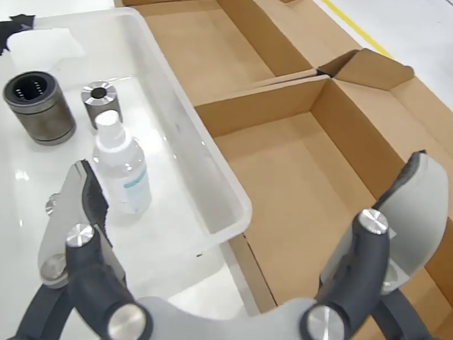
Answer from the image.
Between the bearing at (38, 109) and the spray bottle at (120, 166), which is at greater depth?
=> bearing
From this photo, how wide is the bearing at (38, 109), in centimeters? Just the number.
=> 5.1
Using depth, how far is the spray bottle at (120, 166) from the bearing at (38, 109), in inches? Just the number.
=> 5.2
